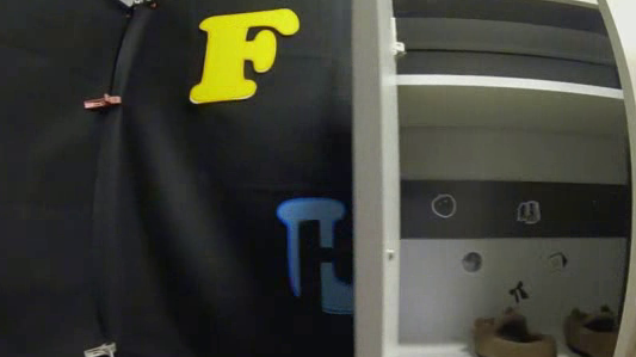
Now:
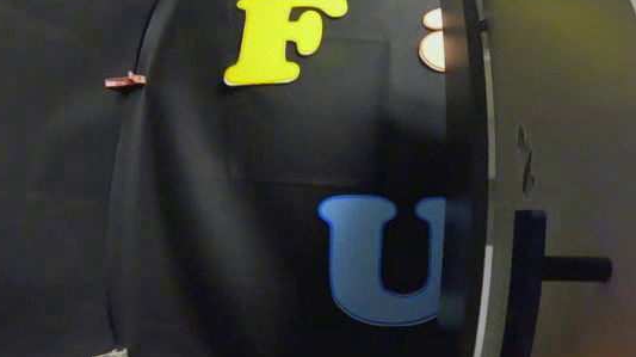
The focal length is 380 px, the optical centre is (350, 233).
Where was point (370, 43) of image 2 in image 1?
[319, 59]
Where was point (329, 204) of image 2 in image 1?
[286, 207]
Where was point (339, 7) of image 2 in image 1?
[291, 26]
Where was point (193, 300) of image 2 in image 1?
[171, 297]
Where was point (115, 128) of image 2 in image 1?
[95, 146]
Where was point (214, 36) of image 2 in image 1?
[180, 56]
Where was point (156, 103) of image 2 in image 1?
[131, 121]
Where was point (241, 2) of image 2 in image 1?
[203, 24]
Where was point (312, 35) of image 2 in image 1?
[267, 53]
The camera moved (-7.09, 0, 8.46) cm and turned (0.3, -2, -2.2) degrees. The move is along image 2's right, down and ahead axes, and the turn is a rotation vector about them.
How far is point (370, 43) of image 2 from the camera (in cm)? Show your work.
Match in image 1: (319, 59)
Lens distortion: too large to triangulate
Estimated depth ~ 78.6 cm
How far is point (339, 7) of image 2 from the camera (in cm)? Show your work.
Match in image 1: (291, 26)
Lens distortion: too large to triangulate
Estimated depth ~ 79.2 cm
